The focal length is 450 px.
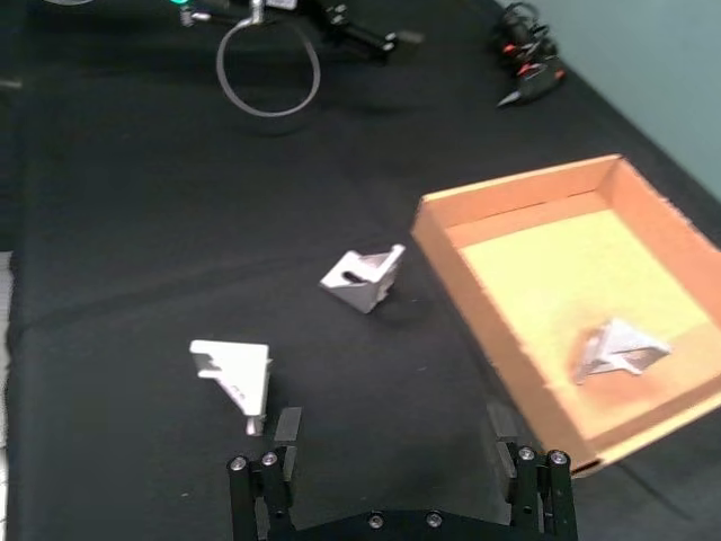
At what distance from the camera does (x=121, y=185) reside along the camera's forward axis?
0.34 meters

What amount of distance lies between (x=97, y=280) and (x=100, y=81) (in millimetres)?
224

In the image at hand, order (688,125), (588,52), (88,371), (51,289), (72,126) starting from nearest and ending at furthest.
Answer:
1. (88,371)
2. (51,289)
3. (72,126)
4. (688,125)
5. (588,52)

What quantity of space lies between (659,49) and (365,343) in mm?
772

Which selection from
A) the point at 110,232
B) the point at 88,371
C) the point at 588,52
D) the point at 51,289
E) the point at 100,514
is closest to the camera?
the point at 100,514

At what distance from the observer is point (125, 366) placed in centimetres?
25.9

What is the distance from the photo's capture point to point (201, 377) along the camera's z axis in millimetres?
261

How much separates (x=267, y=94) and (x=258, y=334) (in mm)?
260

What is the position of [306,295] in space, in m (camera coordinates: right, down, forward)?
(-0.036, 0.017, 0.305)

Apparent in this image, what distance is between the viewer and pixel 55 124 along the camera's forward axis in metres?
0.37

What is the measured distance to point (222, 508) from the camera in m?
0.22

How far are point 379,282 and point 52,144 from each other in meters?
0.29

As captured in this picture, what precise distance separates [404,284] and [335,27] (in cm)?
20.0

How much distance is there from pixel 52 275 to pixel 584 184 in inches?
16.77

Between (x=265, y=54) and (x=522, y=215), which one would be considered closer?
(x=522, y=215)

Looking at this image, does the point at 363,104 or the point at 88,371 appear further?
the point at 363,104

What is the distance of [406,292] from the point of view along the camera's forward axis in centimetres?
31.8

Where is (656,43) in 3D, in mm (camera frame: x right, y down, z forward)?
(488, -375, 724)

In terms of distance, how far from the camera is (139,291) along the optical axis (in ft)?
0.95

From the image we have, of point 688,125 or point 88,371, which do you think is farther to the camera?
point 688,125

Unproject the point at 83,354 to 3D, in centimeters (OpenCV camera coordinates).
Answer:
(-16.3, 4.9, 26.0)

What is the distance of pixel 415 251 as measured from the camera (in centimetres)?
34.1

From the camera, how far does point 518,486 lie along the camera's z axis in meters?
0.13
